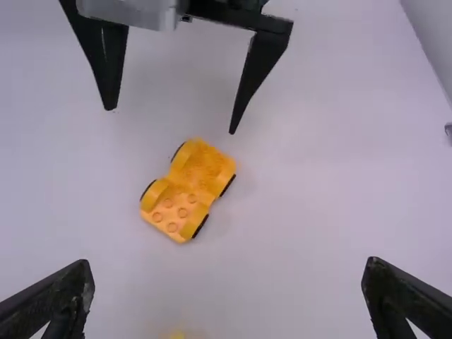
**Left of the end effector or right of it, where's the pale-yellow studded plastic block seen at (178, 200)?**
left

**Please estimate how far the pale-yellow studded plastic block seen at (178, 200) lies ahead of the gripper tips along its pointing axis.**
147 millimeters

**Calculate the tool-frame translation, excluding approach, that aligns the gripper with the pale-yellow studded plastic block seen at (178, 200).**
left 46 millimeters, down 61 millimeters

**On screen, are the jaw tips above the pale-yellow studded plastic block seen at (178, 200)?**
no

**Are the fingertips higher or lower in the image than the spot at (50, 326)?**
higher

